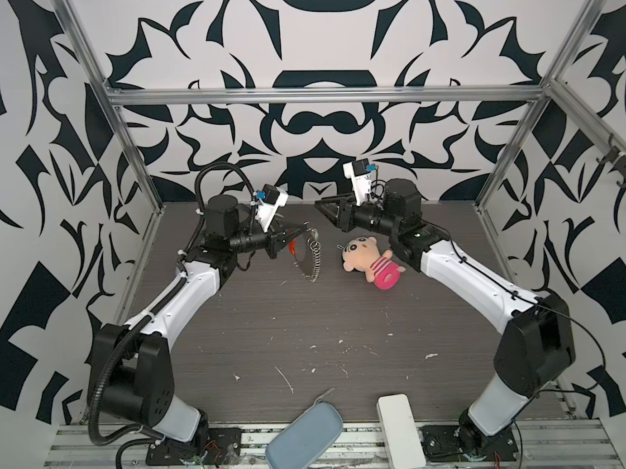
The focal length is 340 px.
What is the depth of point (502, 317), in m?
0.488
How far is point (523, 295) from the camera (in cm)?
49.6
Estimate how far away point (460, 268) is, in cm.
55.7
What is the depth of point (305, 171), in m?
1.182
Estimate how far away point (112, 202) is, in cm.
101.1
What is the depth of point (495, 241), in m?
1.208
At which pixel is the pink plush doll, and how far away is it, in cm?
(361, 253), 100.4 cm
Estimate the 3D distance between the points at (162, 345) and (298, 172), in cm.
84.3
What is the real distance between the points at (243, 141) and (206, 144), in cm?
11.9
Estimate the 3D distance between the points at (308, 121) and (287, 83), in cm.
13.3
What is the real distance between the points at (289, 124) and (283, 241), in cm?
45.9
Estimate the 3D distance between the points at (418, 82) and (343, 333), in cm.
72.1
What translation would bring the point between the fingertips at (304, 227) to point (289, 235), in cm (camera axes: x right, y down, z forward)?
-3.6, 1.9, -0.9
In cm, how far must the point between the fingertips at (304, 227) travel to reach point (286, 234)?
4.6
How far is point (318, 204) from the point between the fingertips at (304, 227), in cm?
6.1
